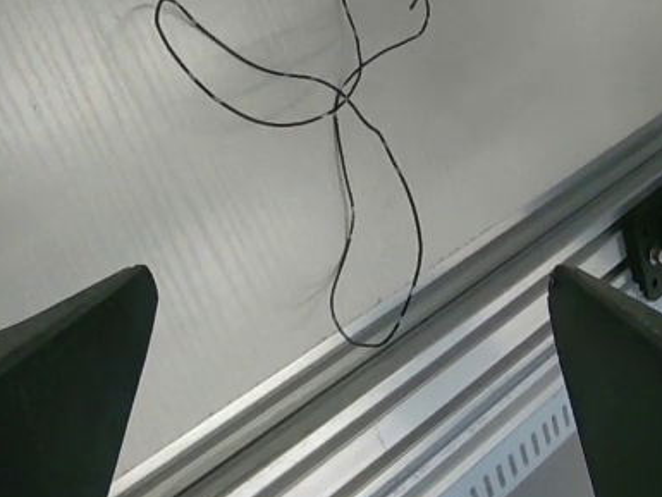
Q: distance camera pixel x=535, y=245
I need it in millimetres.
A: Roughly 414 millimetres.
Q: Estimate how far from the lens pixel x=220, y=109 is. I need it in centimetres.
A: It's 29.2 centimetres away.
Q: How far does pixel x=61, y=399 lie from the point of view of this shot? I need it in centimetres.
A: It's 10.7 centimetres away.
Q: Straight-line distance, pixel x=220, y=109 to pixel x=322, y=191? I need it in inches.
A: Estimated: 2.5 inches.
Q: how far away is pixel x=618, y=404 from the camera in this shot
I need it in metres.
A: Depth: 0.111 metres.
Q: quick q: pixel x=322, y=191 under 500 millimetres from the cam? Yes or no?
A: yes
